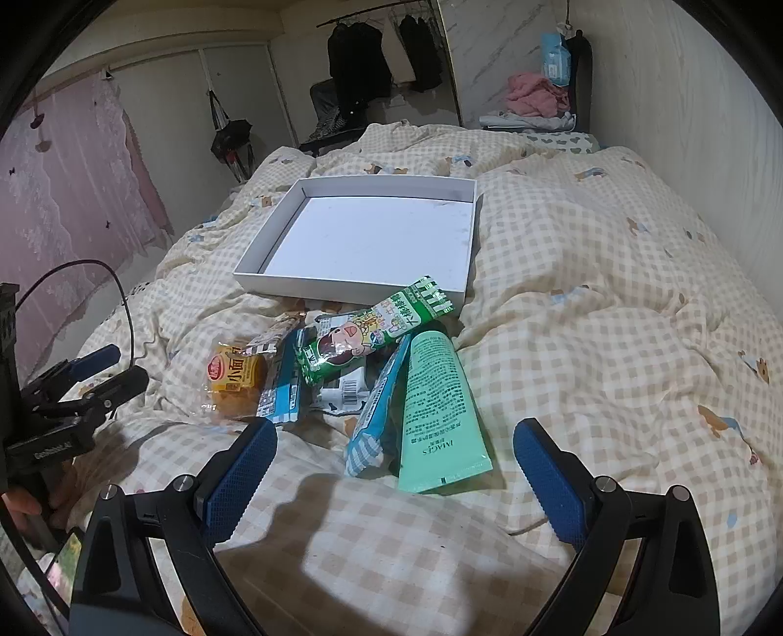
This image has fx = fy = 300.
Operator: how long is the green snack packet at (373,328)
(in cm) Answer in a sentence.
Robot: In the real world, the longest dimension of the green snack packet at (373,328) is about 13.2 centimetres.
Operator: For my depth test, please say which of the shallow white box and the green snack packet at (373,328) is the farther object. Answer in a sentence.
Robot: Of the two, the shallow white box and the green snack packet at (373,328), the farther is the shallow white box.
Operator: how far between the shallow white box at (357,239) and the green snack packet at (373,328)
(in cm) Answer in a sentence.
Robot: The real-world distance between the shallow white box at (357,239) and the green snack packet at (373,328) is approximately 16.5 centimetres.
